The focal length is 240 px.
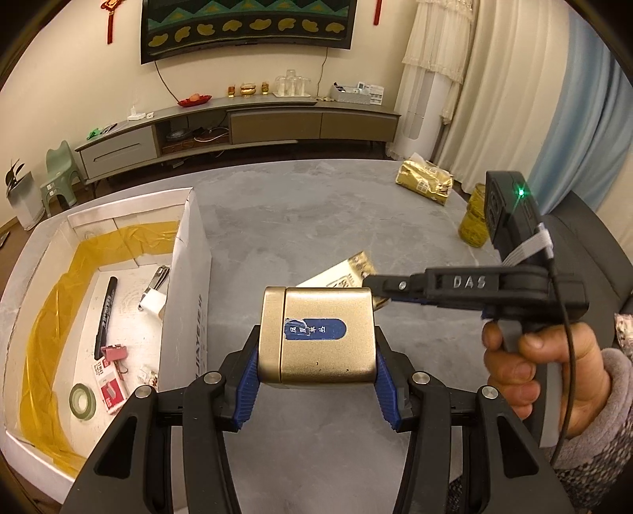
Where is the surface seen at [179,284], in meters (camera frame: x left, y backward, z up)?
(0.114, -0.179, -0.014)

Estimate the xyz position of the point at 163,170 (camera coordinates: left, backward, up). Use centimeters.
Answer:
(112.7, -142.1, 71.8)

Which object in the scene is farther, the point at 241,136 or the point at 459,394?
the point at 241,136

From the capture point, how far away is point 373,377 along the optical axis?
0.095 m

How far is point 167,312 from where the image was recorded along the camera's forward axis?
0.148 meters

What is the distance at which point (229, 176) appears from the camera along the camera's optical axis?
0.500 m

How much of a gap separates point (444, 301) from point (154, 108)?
197.2cm

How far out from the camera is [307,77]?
137.4 centimetres

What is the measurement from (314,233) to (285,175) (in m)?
0.207

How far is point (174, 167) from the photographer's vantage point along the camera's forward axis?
143.3 cm

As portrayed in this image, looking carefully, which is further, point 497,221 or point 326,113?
point 326,113

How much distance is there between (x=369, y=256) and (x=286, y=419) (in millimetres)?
261

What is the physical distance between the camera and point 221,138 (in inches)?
51.62

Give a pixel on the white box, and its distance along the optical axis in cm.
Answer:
(190, 253), 21.6 cm

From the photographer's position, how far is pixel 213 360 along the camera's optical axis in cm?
24.2

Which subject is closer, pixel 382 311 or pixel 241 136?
pixel 382 311

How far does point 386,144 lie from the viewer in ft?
5.572

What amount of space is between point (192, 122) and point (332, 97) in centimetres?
105.5

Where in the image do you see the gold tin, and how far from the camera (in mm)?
[318,336], 102 mm
